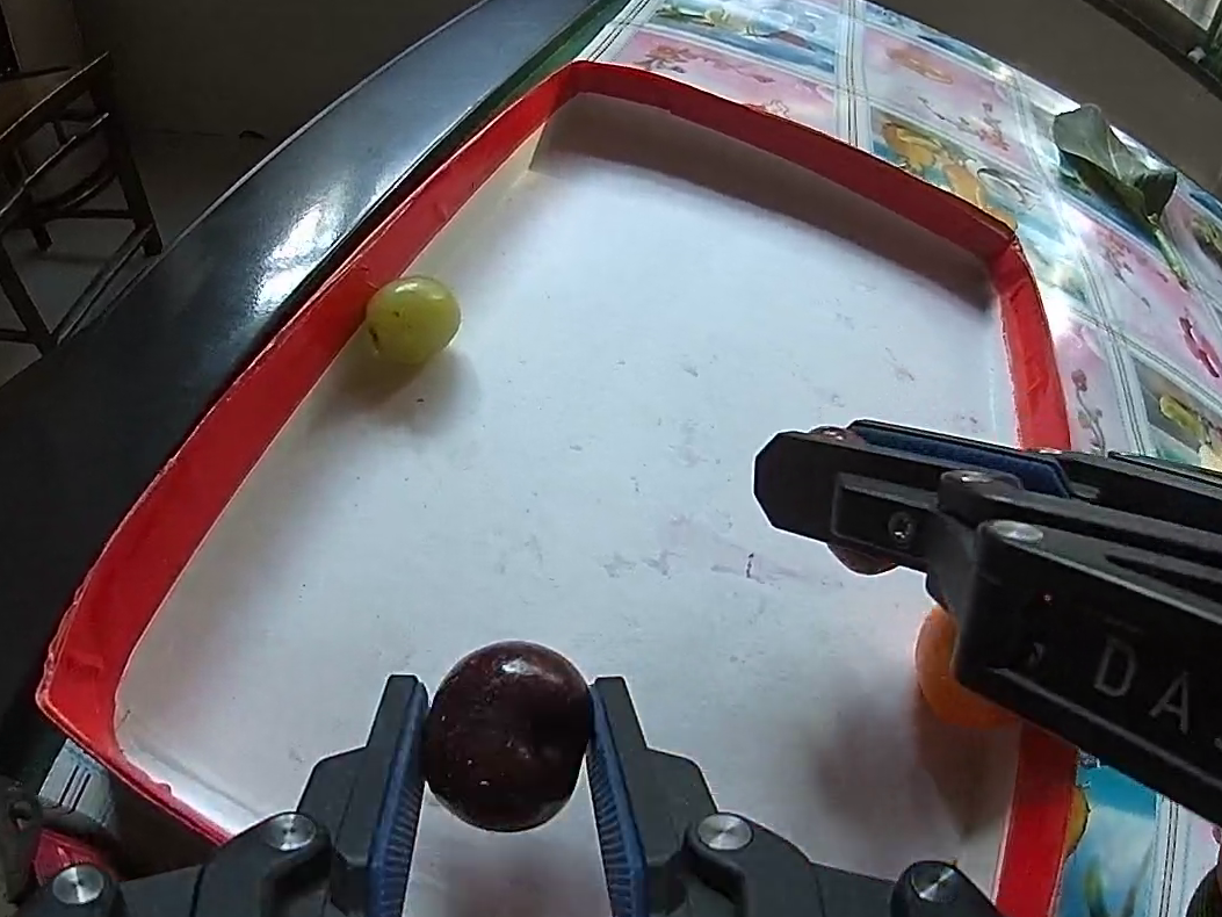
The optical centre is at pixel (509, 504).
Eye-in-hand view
**Question:** so where's the green grape relative to the camera? x, y, z please, in centimetres, axes x forward, y right, z down.
**Answer:** (18.0, -2.4, -5.0)

**Question:** position of the dark purple round plum wrt camera, x forward, y right, z down, units centimetres?
**Answer:** (10.5, 0.0, 3.4)

